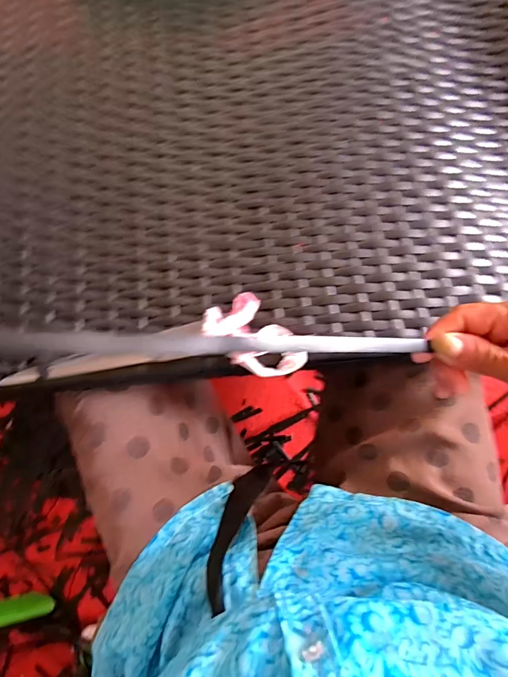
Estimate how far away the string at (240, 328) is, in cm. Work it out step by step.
Endpoints: (214, 307), (284, 376)
True span ≈ 8.3 cm
Apparent span = √((284 − 214)² + (376 − 307)²) = 98 px
Focal length ≈ 390 px
Depth = focal length × true span / apparent span = 390 × 8.3 / 98 = 33.0 cm
